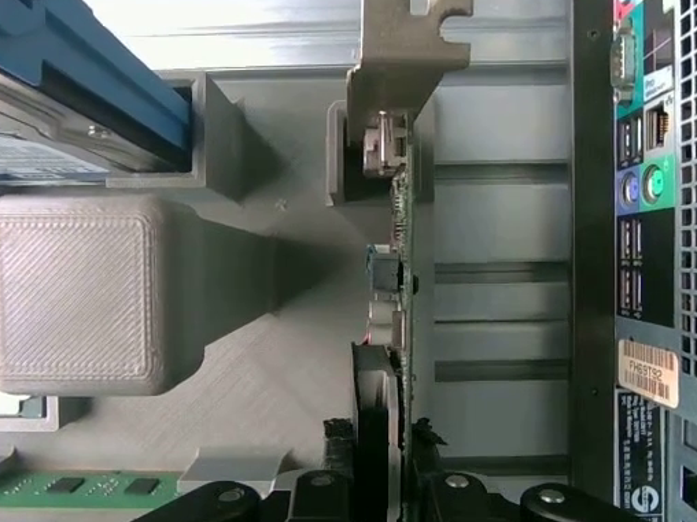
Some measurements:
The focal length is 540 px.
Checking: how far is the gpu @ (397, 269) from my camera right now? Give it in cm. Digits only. 14.3
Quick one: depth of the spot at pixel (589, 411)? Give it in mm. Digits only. 202
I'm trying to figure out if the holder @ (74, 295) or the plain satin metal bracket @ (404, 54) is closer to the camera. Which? holder
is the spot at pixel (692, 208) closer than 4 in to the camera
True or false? False
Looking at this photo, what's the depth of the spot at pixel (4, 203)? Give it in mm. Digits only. 76
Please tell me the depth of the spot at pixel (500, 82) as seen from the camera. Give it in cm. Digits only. 21.8
